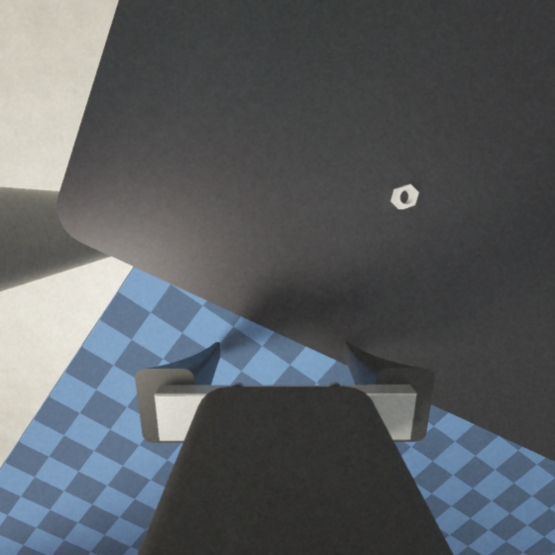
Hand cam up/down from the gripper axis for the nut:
up
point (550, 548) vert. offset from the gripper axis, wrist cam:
down: 6.6 in
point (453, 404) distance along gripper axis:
0.2 in
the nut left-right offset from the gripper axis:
right: 2.4 in
